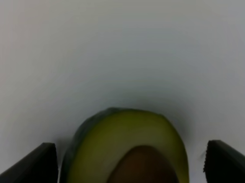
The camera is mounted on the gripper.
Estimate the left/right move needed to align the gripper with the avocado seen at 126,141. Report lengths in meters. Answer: 0.003 m to the left
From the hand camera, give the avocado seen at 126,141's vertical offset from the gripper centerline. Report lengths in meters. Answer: 0.018 m up
